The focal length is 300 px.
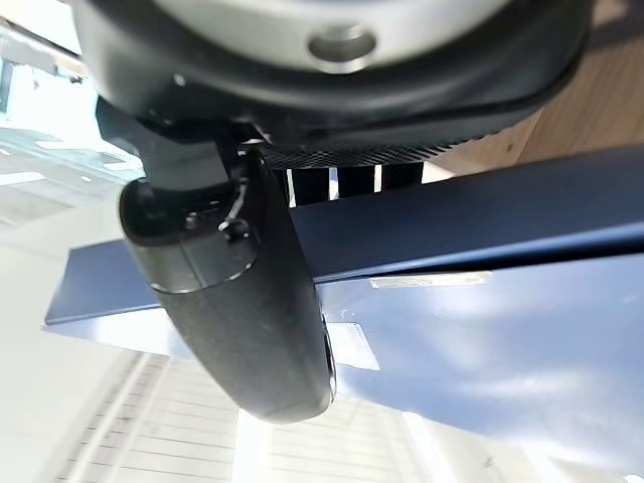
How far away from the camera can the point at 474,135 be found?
0.217 feet

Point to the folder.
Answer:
(483, 333)

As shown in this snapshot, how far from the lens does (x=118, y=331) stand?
0.408 ft

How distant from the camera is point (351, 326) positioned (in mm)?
114

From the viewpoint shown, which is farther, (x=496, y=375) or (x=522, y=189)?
(x=496, y=375)

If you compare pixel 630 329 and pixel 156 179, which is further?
pixel 630 329

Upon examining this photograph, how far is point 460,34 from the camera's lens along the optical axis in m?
0.050

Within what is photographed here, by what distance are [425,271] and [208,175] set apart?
0.218 ft

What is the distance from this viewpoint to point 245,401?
92mm

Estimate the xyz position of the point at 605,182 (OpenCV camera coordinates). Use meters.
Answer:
(0.086, -0.021, 0.091)

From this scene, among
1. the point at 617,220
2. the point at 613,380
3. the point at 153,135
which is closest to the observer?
the point at 153,135

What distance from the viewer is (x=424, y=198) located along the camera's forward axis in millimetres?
102

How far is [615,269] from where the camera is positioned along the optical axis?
3.22 inches

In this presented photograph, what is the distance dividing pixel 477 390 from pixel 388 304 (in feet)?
0.227

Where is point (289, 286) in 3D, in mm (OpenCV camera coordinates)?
(-8, 9, 76)

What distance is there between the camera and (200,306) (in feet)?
0.222

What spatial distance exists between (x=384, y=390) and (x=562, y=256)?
3.94 inches

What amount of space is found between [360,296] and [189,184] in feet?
0.204
